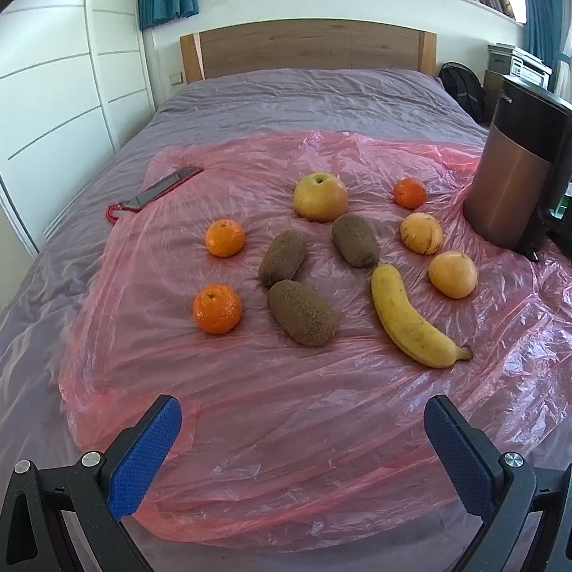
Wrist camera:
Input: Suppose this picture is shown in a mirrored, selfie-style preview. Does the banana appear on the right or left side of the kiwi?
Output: Left.
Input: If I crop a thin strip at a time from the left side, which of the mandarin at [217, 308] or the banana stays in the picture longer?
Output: The banana.
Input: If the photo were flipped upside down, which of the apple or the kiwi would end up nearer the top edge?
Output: The kiwi.
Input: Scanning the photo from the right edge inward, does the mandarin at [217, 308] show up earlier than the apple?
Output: No.
